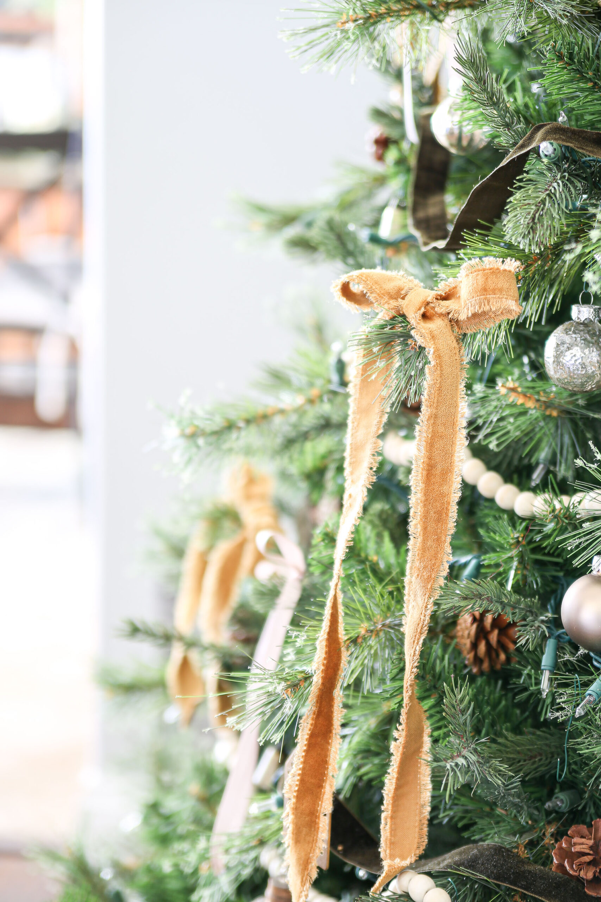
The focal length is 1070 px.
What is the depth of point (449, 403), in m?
0.79
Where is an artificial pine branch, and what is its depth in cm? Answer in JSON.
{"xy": [472, 757], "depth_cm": 78.4}
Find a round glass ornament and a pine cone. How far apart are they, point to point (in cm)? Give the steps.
Round glass ornament: pixel (454, 129), depth ≈ 94.2 cm
Pine cone: pixel (485, 640), depth ≈ 89.3 cm
Offset in the image plane ≈ 44.2 cm
Depth offset = 94.2 − 89.3 = 4.9 cm
Total distance = √(offset in the image plane² + depth offset²) = √(44.2² + 4.9²) = 44.5 cm
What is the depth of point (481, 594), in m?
0.82
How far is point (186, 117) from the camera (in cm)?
172.6
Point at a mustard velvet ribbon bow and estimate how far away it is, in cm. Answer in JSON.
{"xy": [216, 590], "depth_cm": 126.5}
